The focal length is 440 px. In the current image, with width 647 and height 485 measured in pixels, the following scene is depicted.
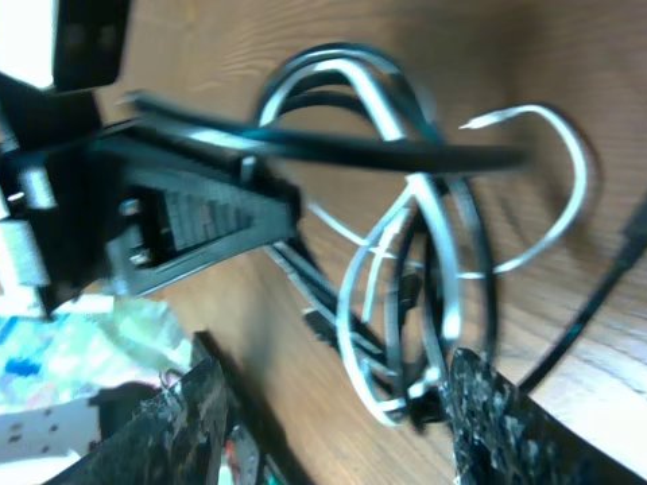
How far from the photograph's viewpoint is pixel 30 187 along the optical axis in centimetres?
15.2

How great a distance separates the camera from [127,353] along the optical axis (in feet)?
3.39

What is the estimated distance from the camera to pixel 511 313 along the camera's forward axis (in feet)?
0.75

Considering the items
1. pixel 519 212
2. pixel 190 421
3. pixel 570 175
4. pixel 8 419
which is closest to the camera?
pixel 190 421

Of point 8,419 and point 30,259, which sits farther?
point 8,419

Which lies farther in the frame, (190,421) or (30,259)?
(30,259)

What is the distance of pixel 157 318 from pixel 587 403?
1.01 meters

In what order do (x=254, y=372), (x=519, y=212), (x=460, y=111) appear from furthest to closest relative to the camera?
(x=254, y=372), (x=460, y=111), (x=519, y=212)

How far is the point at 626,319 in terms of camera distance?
0.592 ft

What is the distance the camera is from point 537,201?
0.715 feet

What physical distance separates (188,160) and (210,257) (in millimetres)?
40

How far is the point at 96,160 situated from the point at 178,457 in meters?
0.13

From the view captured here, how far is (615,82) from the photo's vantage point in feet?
0.62

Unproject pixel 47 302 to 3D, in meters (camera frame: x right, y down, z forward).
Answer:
(-0.106, 0.023, 0.167)

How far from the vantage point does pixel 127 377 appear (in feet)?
3.42

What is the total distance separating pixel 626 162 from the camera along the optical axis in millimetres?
183

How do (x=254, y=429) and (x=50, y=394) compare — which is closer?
(x=254, y=429)

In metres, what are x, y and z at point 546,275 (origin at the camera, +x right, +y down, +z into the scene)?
(0.109, 0.016, 0.212)

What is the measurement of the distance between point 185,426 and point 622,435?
0.624ft

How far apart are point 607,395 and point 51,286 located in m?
0.23

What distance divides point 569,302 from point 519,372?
4.6cm

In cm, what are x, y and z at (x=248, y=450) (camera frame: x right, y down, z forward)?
(-7.7, 21.4, 44.8)

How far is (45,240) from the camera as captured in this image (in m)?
0.16
